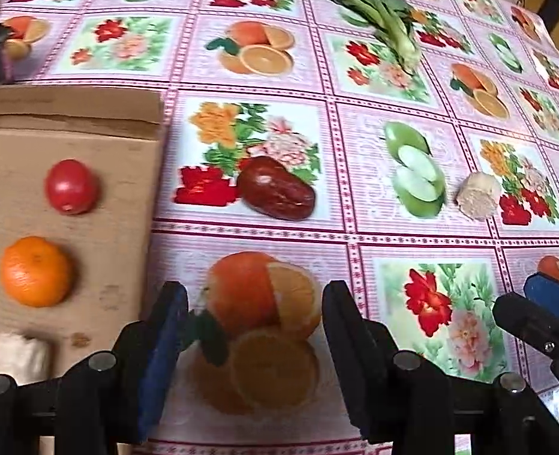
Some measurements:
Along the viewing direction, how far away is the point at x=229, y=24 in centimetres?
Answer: Roughly 31.5 centimetres.
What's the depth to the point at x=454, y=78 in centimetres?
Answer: Maybe 34.6 centimetres.
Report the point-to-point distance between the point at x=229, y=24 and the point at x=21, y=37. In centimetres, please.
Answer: It's about 21.4 centimetres.
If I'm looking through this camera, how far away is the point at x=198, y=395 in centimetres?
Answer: The point at x=198, y=395 sits about 16.4 centimetres away.
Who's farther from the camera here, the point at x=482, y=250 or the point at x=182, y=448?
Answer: The point at x=482, y=250.
